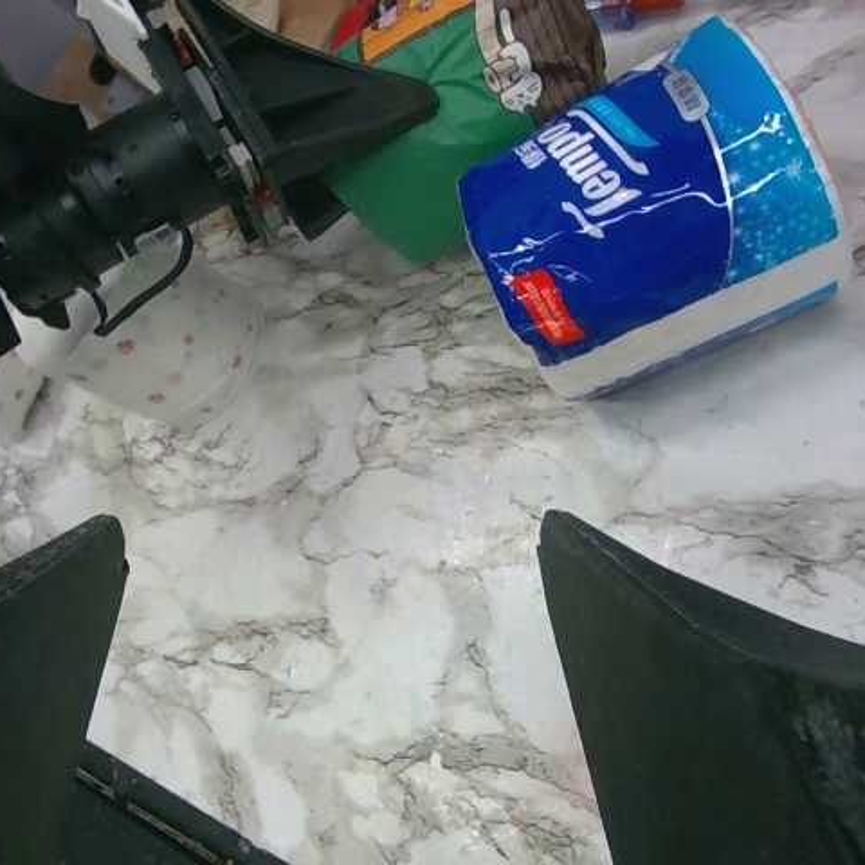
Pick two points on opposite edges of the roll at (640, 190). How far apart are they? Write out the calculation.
True span ≈ 10.2 cm
Edges: (593, 96), (717, 343)
Apparent span = √((717 - 593)² + (343 - 96)²) = 276 px
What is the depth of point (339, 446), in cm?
40.7
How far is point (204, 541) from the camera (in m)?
0.446
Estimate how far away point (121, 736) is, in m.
0.436
